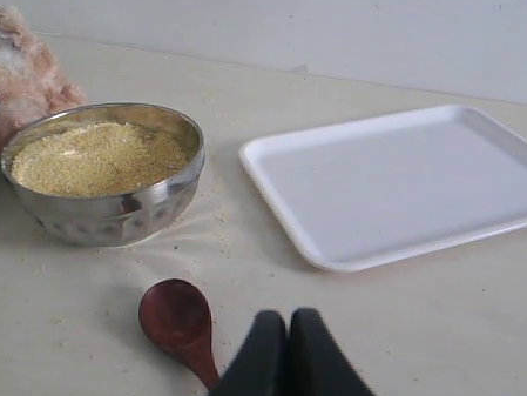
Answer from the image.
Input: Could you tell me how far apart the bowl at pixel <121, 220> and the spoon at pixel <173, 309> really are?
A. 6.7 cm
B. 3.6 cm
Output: A
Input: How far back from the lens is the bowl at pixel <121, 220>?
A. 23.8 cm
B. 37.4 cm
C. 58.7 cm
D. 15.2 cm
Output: B
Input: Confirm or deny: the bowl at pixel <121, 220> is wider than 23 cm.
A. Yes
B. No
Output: B
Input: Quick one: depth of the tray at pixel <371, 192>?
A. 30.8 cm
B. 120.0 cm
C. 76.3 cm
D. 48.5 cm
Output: D
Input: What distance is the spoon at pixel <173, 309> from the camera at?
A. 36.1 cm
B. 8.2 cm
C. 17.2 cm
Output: A
